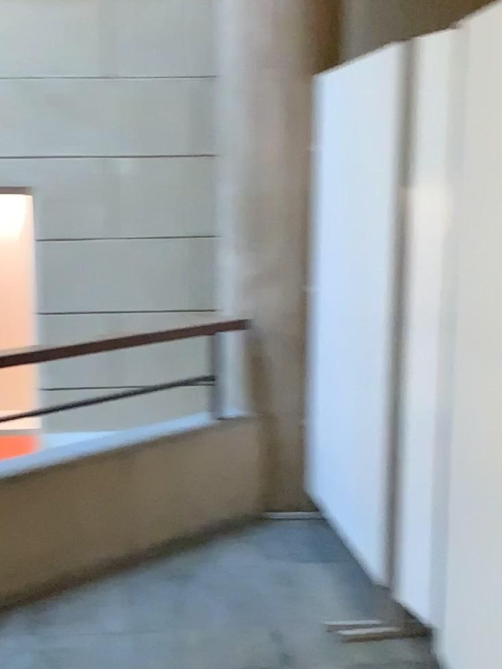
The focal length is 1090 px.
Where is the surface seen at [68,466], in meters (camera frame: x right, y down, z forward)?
(-0.71, 0.52, 4.21)

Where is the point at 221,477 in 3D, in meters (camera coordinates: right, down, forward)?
(-0.13, 0.64, 4.85)

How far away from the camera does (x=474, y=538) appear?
2.64 meters

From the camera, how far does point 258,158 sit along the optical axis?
4.75 metres

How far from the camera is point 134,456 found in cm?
450

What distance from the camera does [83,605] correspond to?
3914 mm

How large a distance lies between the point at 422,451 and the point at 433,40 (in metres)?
1.14

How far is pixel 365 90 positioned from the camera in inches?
146

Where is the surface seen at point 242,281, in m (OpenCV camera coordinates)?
(-0.04, -0.23, 4.81)

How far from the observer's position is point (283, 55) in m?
4.73

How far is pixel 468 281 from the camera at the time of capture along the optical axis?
2672 mm

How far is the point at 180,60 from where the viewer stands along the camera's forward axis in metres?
5.05

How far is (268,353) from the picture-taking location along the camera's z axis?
16.3 ft
